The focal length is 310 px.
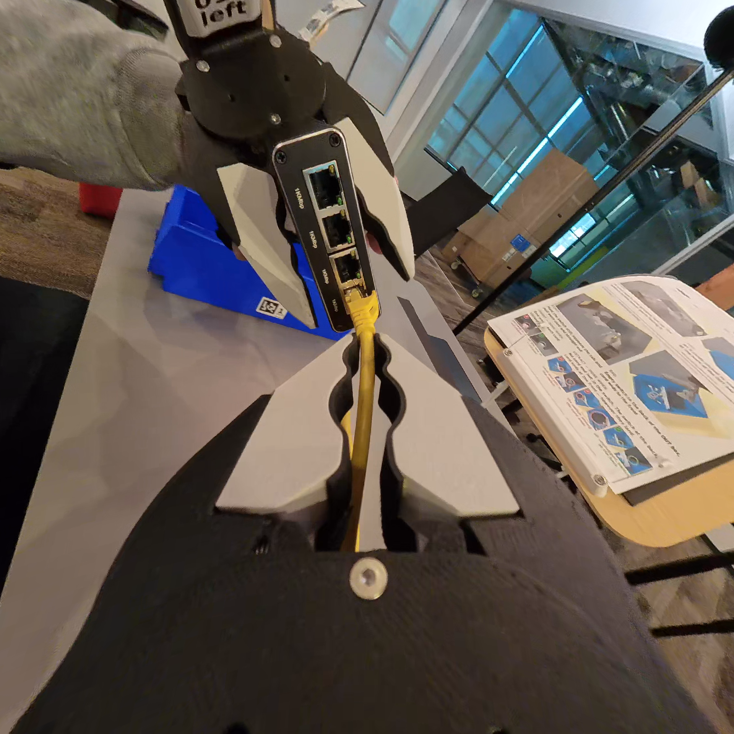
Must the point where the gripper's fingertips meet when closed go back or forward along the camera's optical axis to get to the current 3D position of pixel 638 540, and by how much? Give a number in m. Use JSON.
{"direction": "forward", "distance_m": 0.179}

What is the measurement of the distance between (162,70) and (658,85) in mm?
5732

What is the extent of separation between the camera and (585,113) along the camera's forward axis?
4879 mm

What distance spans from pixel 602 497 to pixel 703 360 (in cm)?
25.3

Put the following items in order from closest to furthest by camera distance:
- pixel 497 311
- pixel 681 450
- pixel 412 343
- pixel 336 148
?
pixel 336 148, pixel 681 450, pixel 412 343, pixel 497 311

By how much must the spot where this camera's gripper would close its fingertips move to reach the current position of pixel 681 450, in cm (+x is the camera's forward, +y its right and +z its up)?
(21.3, 37.3, -11.4)

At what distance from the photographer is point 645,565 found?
7.034 feet

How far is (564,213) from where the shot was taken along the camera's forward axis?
3.459 meters

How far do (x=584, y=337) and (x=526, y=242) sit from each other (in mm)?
3736

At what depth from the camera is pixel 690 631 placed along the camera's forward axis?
105.2cm

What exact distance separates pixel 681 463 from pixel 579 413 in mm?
111

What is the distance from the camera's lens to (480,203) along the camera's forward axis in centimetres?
120.0

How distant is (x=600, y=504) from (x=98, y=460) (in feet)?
1.648

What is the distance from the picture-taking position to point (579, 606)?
0.050 metres

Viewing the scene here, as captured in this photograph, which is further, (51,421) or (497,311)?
(497,311)

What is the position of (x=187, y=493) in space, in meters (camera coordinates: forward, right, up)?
(0.066, -0.039, -0.027)

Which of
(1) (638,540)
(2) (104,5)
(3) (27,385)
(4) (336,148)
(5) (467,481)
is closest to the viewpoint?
(5) (467,481)

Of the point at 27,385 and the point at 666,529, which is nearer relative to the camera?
the point at 27,385

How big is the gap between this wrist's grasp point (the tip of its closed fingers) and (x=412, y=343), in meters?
0.554

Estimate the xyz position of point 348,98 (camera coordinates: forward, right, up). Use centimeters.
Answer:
(16.9, -1.0, 14.8)

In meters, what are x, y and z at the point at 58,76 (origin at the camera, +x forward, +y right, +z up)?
(0.193, -0.193, 0.182)

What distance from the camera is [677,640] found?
1.796 m

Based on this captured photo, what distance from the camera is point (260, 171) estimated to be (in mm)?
161

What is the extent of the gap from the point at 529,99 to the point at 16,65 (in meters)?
6.715

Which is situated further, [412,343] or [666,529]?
[412,343]

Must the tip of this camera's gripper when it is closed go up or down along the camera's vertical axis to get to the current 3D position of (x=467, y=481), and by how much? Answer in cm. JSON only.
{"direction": "down", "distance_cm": 4.1}

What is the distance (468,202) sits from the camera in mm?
1259
